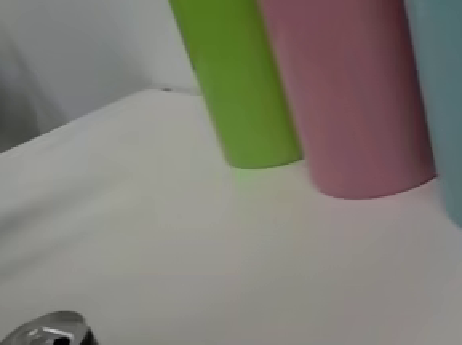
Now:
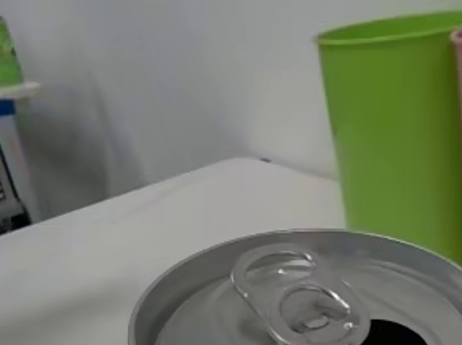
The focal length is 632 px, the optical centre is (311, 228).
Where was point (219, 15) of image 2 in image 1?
out of view
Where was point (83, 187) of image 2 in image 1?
[18, 143]
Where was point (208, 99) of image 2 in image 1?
[110, 41]
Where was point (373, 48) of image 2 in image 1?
out of view
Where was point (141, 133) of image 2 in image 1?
[59, 81]
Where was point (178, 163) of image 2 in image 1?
[96, 105]
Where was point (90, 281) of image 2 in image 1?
[15, 203]
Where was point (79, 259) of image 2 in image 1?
[5, 189]
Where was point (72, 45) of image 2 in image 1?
out of view
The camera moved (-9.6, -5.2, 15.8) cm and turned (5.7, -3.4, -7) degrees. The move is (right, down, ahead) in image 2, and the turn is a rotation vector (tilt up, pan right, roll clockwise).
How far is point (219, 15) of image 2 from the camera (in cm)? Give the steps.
Match in image 1: out of view, so can't triangulate
Depth by eye: about 97.4 cm
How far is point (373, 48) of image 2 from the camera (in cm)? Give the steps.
Match in image 1: out of view, so can't triangulate
Depth by eye: about 48.7 cm
